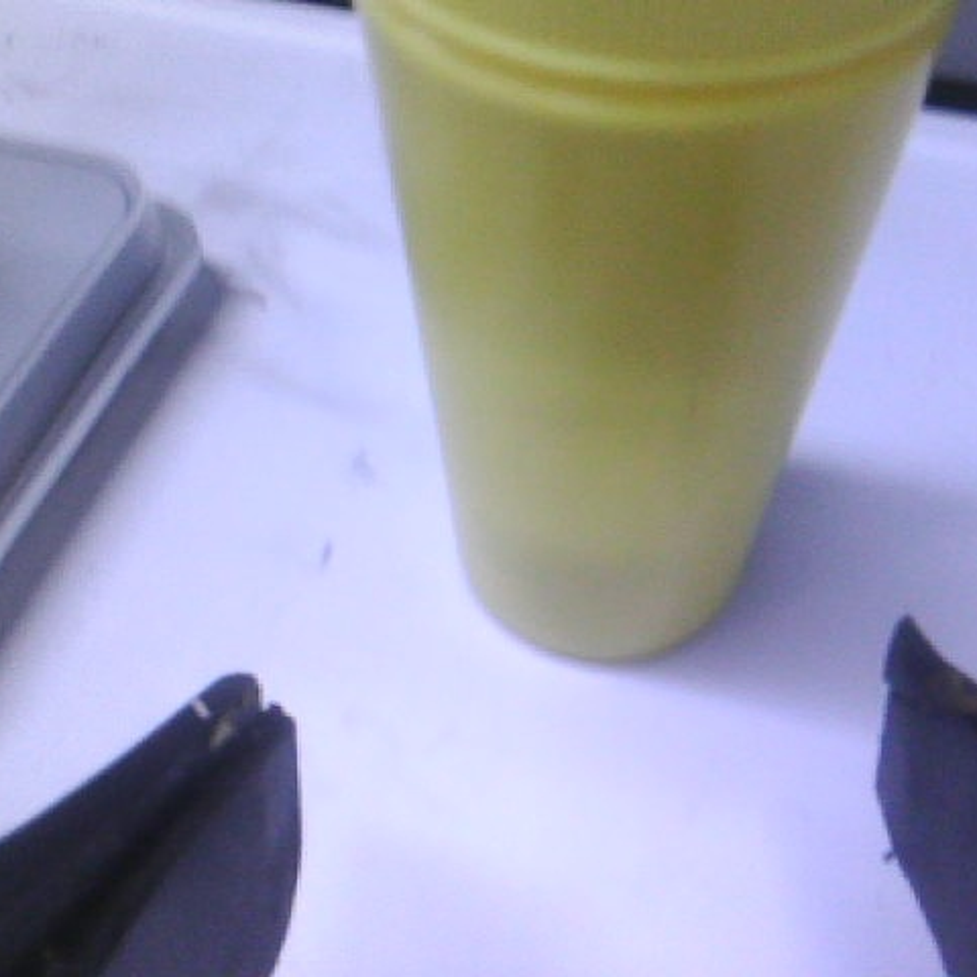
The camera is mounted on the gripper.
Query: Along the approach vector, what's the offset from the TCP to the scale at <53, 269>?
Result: 12.5 cm forward.
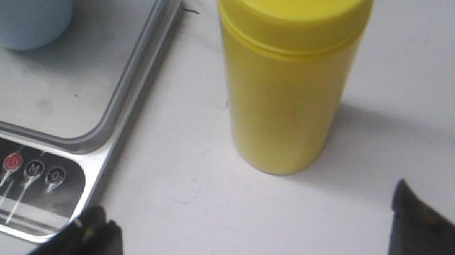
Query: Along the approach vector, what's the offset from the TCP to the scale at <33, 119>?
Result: 16.8 cm forward.
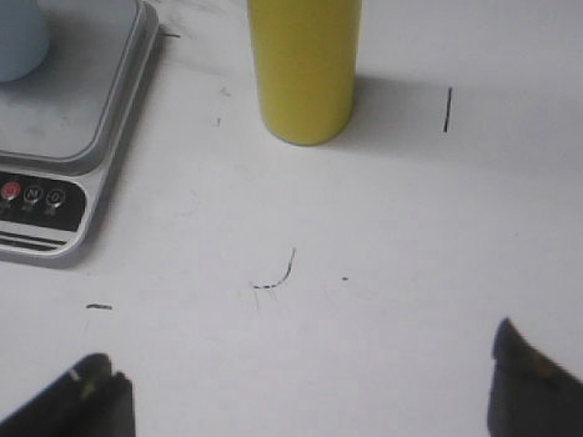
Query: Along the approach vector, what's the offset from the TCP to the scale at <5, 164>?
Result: 28.0 cm forward.
